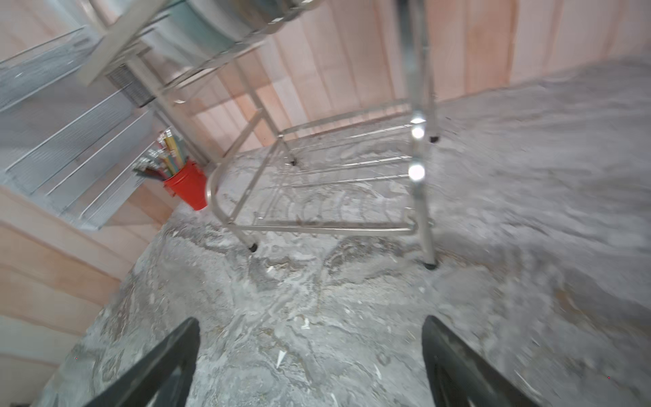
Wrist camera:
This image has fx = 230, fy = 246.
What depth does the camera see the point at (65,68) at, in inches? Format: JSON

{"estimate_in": 20.1}

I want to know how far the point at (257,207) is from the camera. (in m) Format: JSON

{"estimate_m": 0.533}

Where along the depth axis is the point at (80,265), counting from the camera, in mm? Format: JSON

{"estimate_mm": 592}

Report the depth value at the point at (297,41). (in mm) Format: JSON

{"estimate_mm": 506}

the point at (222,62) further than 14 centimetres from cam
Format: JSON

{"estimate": true}

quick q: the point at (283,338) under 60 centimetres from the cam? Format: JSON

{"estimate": true}

